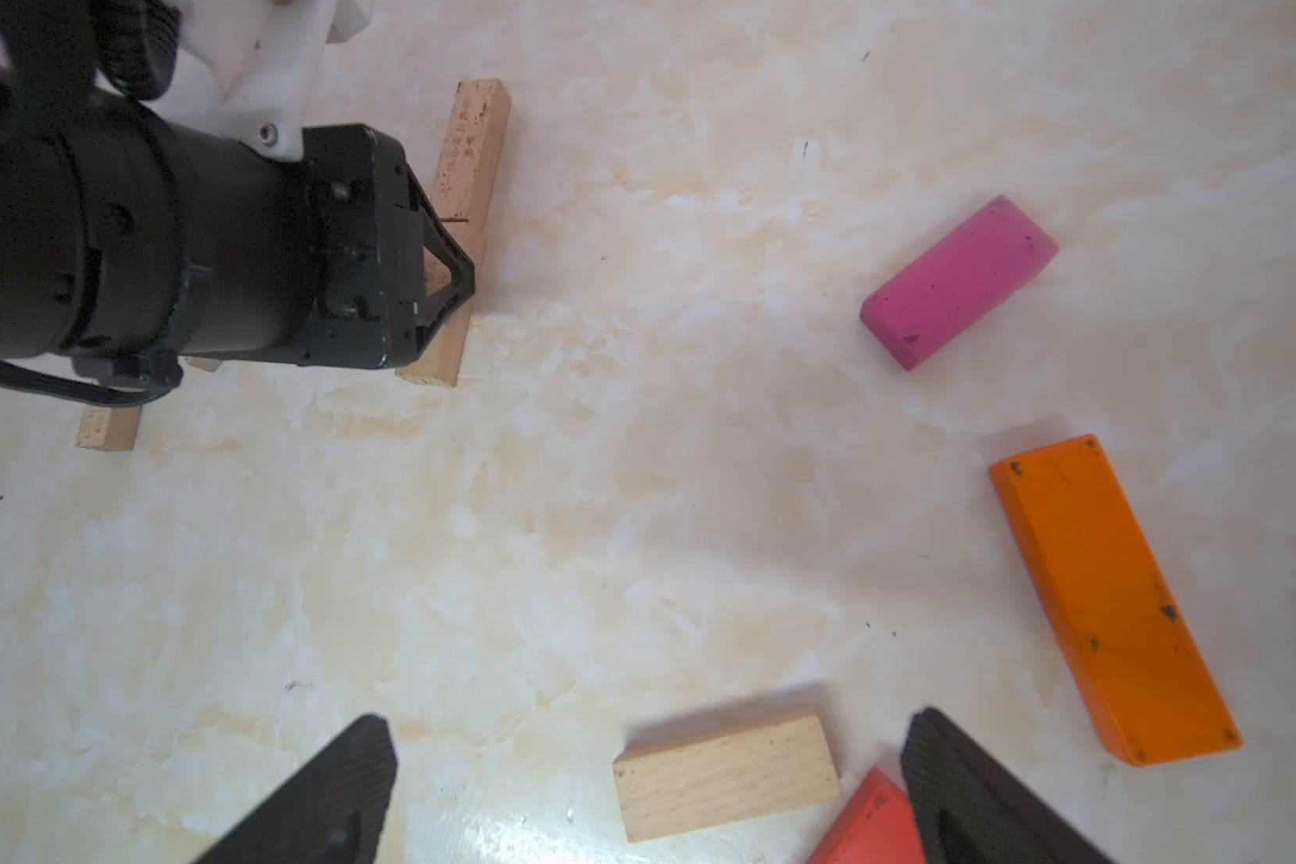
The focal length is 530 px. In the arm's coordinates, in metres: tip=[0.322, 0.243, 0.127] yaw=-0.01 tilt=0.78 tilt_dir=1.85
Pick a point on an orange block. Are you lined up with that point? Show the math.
Orange block: at (1111, 598)
Going straight down, the gripper lands at: (724, 672)
Gap right in the image ≈ 0.121 m
Gap up in the image ≈ 0.025 m
Image right, in the arm's axes = (cos(yaw), sin(yaw)) = (cos(-0.01), sin(-0.01)) = (1.000, -0.010)
Image up, in the arm's axes = (-sin(yaw), cos(yaw)) = (0.010, 1.000)
Move = gap right · image right + gap up · image up = 0.121 · (1.000, -0.010) + 0.025 · (0.010, 1.000) = (0.121, 0.024) m
New position = tip + move = (0.322, 0.243) + (0.121, 0.024) = (0.443, 0.267) m
Length of the move = √(0.121² + 0.024²) = 0.123 m
Lined up (within 0.02 m)? 0.123 ≥ 0.02, so no
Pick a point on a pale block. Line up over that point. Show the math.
Pale block: at (727, 774)
Going straight down, the gripper lands at: (724, 672)
Gap right in the image ≈ 0.001 m
Gap up in the image ≈ -0.029 m
Image right, in the arm's axes = (cos(yaw), sin(yaw)) = (cos(-0.01), sin(-0.01)) = (1.000, -0.010)
Image up, in the arm's axes = (-sin(yaw), cos(yaw)) = (0.010, 1.000)
Move = gap right · image right + gap up · image up = 0.001 · (1.000, -0.010) + (-0.029) · (0.010, 1.000) = (0.001, -0.029) m
New position = tip + move = (0.322, 0.243) + (0.001, -0.029) = (0.323, 0.214) m
Length of the move = √(0.001² + (-0.029)²) = 0.029 m
Already lined up (within 0.02 m)? 0.029 ≥ 0.02, so no
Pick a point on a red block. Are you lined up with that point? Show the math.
Red block: at (862, 851)
Going straight down, the gripper lands at: (724, 672)
Gap right in the image ≈ 0.042 m
Gap up in the image ≈ -0.047 m
Image right, in the arm's axes = (cos(yaw), sin(yaw)) = (cos(-0.01), sin(-0.01)) = (1.000, -0.010)
Image up, in the arm's axes = (-sin(yaw), cos(yaw)) = (0.010, 1.000)
Move = gap right · image right + gap up · image up = 0.042 · (1.000, -0.010) + (-0.047) · (0.010, 1.000) = (0.042, -0.047) m
New position = tip + move = (0.322, 0.243) + (0.042, -0.047) = (0.364, 0.196) m
Length of the move = √(0.042² + (-0.047)²) = 0.063 m
Lined up (within 0.02 m)? 0.063 ≥ 0.02, so no
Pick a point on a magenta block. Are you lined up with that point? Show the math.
Magenta block: at (959, 281)
Going straight down, the gripper lands at: (724, 672)
Gap right in the image ≈ 0.093 m
Gap up in the image ≈ 0.129 m
Image right, in the arm's axes = (cos(yaw), sin(yaw)) = (cos(-0.01), sin(-0.01)) = (1.000, -0.010)
Image up, in the arm's axes = (-sin(yaw), cos(yaw)) = (0.010, 1.000)
Move = gap right · image right + gap up · image up = 0.093 · (1.000, -0.010) + 0.129 · (0.010, 1.000) = (0.094, 0.128) m
New position = tip + move = (0.322, 0.243) + (0.094, 0.128) = (0.416, 0.371) m
Length of the move = √(0.094² + 0.128²) = 0.159 m
Lined up (within 0.02 m)? 0.159 ≥ 0.02, so no
